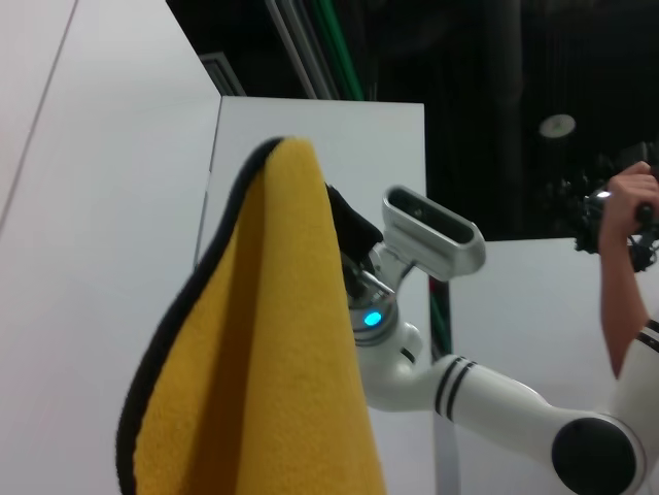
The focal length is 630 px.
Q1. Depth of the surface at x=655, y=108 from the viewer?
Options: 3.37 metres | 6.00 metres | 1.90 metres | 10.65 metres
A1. 3.37 metres

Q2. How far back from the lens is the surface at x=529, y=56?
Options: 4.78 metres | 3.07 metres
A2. 3.07 metres

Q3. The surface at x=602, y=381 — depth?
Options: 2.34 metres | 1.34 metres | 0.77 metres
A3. 1.34 metres

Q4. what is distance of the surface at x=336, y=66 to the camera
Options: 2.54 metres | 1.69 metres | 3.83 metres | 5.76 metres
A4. 2.54 metres

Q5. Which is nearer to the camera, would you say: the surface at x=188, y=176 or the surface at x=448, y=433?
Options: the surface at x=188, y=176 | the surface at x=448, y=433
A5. the surface at x=188, y=176

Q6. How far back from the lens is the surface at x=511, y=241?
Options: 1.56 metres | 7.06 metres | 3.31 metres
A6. 1.56 metres

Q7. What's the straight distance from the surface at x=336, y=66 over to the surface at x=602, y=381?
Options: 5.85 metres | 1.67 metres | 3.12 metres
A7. 1.67 metres

